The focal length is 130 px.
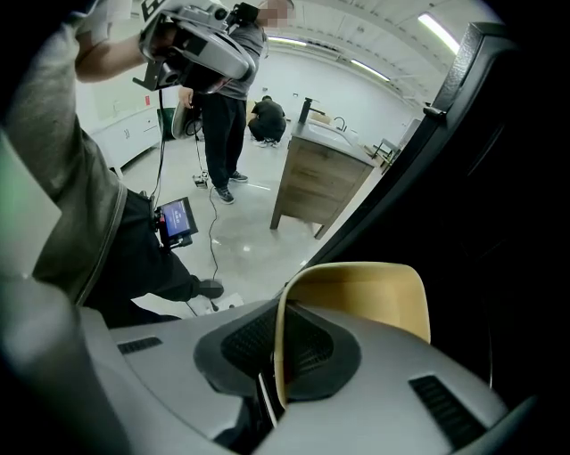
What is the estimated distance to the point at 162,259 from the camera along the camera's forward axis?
283 mm

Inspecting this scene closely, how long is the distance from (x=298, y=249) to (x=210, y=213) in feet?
2.678

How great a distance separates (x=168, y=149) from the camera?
5.224ft

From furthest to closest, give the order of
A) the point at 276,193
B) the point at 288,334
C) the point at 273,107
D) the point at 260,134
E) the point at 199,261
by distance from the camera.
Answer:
the point at 260,134 > the point at 273,107 > the point at 276,193 > the point at 199,261 > the point at 288,334

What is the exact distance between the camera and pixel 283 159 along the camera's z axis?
6.463 feet

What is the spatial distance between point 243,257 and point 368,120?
5363mm

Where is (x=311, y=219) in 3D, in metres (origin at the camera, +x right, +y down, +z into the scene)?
(0.208, -0.063, 1.038)

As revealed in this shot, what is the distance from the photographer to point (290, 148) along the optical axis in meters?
0.635

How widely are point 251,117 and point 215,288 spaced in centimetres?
257.5

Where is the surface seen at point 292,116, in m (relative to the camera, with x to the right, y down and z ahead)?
(0.239, -3.637, 3.695)

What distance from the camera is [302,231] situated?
3.975 ft

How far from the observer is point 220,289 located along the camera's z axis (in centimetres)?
75.3

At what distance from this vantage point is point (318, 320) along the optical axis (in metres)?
0.070

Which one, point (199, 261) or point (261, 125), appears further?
point (261, 125)

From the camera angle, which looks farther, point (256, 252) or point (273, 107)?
point (273, 107)

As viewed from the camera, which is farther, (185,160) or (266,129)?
(266,129)

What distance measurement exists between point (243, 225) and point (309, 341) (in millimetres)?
1091

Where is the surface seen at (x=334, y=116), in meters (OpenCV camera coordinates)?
(1.601, -3.584, 3.498)

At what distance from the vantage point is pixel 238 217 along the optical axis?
1.129 metres

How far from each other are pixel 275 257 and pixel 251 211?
0.485 meters

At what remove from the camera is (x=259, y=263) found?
0.946m

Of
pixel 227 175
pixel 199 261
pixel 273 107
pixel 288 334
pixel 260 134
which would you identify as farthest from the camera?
pixel 260 134

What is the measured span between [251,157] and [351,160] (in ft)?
5.262
